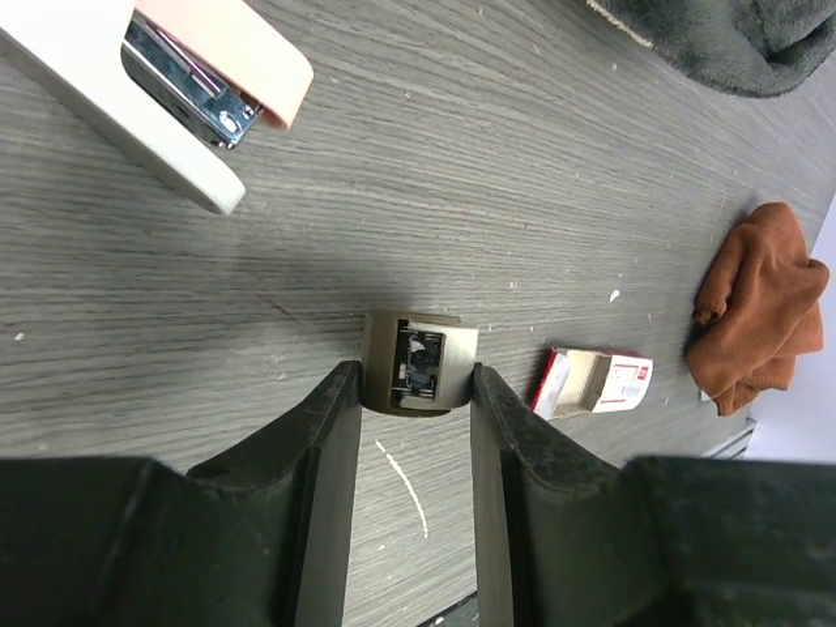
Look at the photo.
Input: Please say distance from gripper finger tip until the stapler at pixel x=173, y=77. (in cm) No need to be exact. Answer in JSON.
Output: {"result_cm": 9}
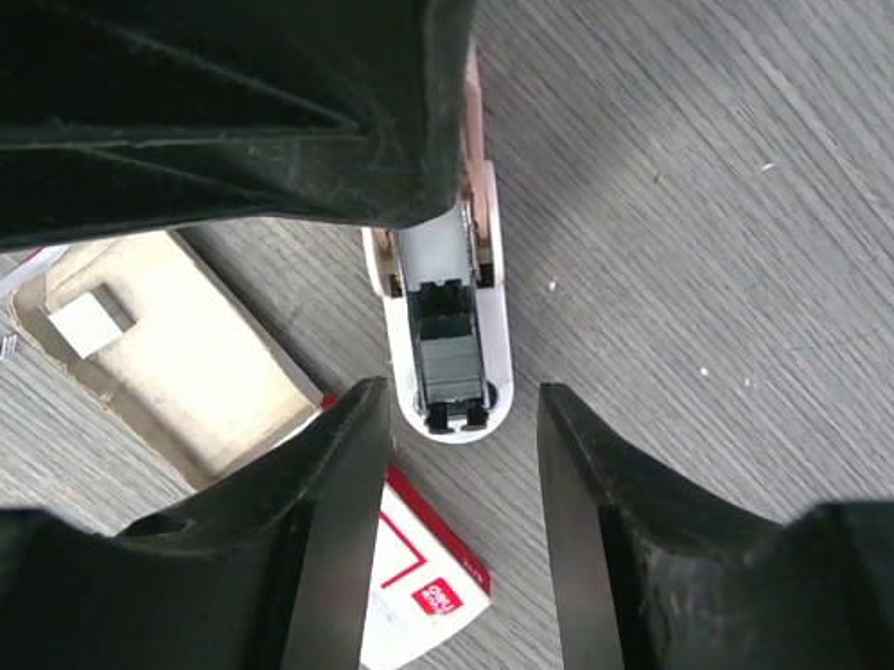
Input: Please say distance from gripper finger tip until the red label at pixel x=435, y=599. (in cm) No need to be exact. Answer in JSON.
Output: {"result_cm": 6}
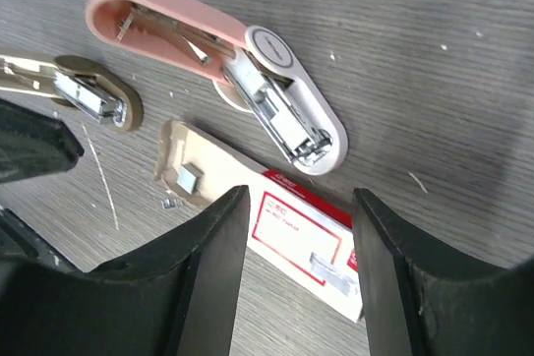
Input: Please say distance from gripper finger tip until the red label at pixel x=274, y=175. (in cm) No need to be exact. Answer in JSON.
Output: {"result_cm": 3}
